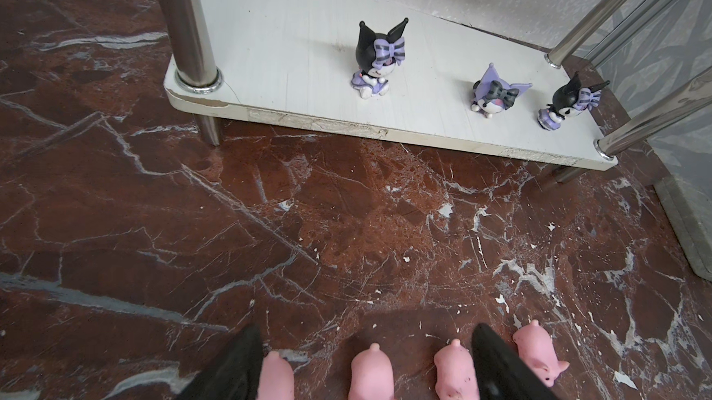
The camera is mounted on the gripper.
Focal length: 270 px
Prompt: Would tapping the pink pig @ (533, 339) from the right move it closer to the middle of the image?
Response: yes

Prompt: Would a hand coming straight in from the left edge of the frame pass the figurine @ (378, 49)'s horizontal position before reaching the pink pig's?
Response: yes

